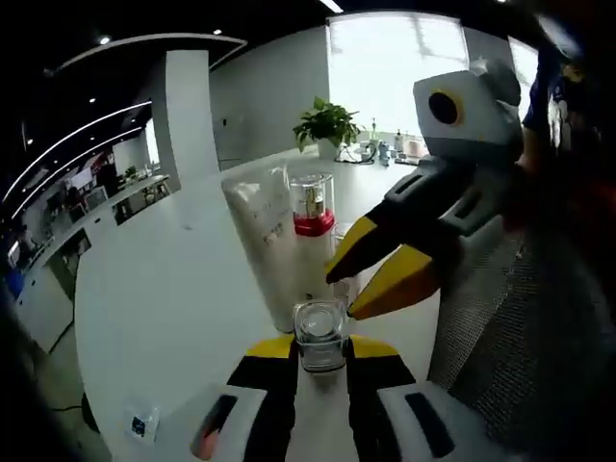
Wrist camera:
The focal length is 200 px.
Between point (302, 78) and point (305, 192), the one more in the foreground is point (305, 192).
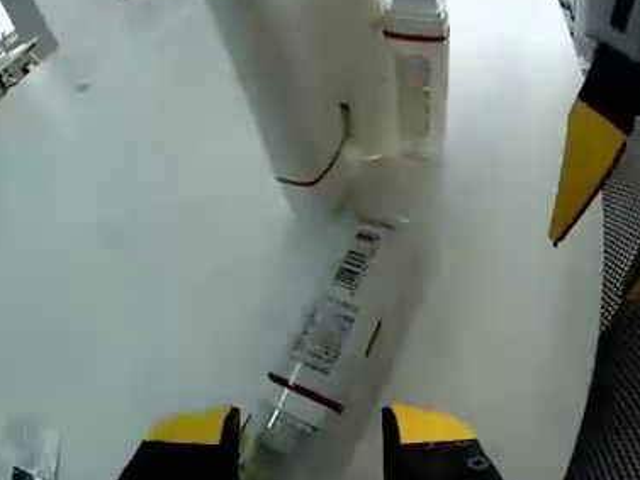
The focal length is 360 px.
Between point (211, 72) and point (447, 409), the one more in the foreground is point (447, 409).
